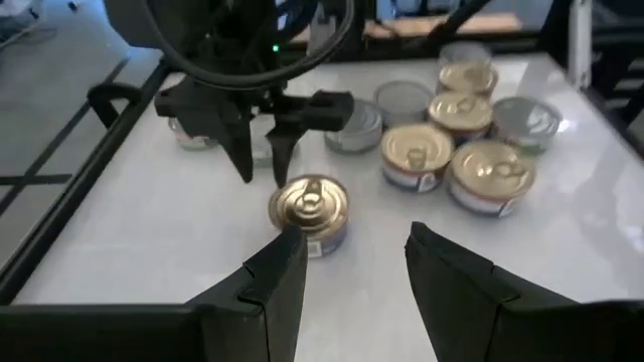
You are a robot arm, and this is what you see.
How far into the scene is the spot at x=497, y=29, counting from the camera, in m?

0.639

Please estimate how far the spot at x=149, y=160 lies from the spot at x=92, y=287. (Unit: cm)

20.1

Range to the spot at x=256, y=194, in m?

0.428

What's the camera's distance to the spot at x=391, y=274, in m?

0.340

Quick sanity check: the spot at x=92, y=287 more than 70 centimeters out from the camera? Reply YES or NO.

NO

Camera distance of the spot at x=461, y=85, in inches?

19.0

